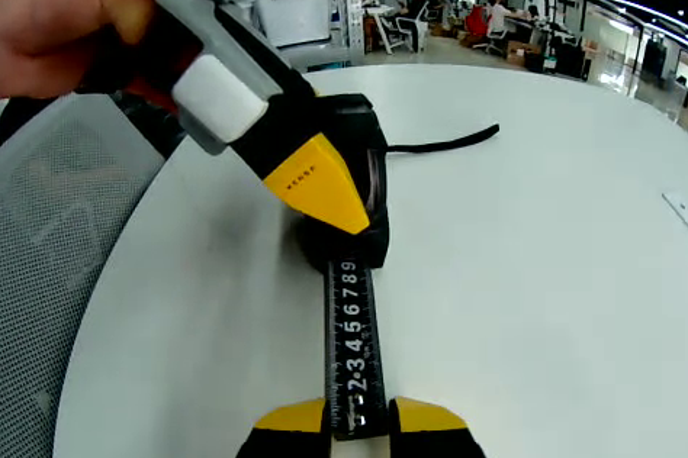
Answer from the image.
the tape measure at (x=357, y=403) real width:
22 millimeters
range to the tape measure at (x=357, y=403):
109 millimeters
